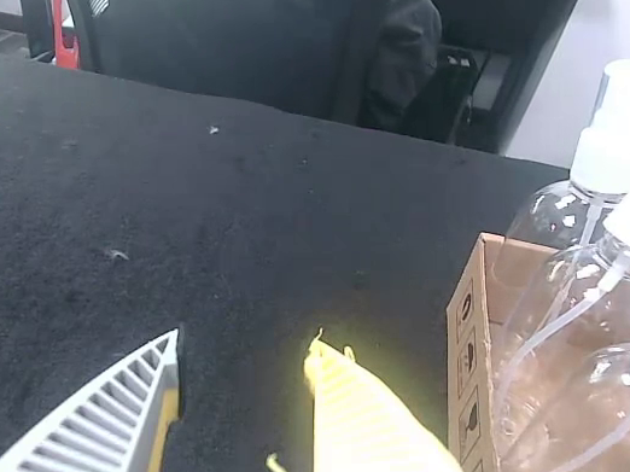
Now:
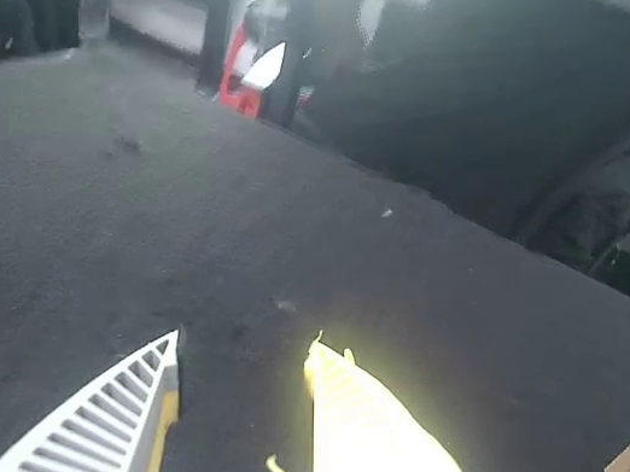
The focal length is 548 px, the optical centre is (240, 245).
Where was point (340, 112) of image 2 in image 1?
[158, 41]
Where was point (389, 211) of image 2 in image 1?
[214, 130]
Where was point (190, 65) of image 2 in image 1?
[19, 30]
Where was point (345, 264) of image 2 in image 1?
[179, 195]
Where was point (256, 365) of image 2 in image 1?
[97, 324]
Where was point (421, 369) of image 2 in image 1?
[267, 275]
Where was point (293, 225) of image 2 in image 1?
[119, 170]
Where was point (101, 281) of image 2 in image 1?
out of view
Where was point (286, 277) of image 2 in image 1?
[118, 225]
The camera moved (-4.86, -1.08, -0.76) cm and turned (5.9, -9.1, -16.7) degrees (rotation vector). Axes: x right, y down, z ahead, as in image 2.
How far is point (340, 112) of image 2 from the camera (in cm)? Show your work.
Match in image 1: (158, 41)
Lens distortion: small
With the camera's turn undone = (158, 41) rotated by (-5.9, 9.1, 16.7) degrees = (297, 101)
Shift in x = 297 − 340 = -43 px
Pixels from centre = 297 − 240 = 57 px
Depth = (focal length × move right − pixels from centre × move ahead) ÷ shift = (548 × (-4.86) − 57 × (-0.76)) ÷ (-43) = (-2663.28 − (-43.32)) ÷ (-43) = -2619.96 ÷ (-43) = 60.9 cm
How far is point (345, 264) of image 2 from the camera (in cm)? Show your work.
Match in image 1: (179, 195)
Lens distortion: small
With the camera's turn undone = (179, 195) rotated by (-5.9, 9.1, 16.7) degrees = (274, 248)
Shift in x = 274 − 345 = -71 px
Pixels from centre = 274 − 240 = 34 px
Depth = (focal length × move right − pixels from centre × move ahead) ÷ shift = (548 × (-4.86) − 34 × (-0.76)) ÷ (-71) = (-2663.28 − (-25.84)) ÷ (-71) = -2637.44 ÷ (-71) = 37.1 cm
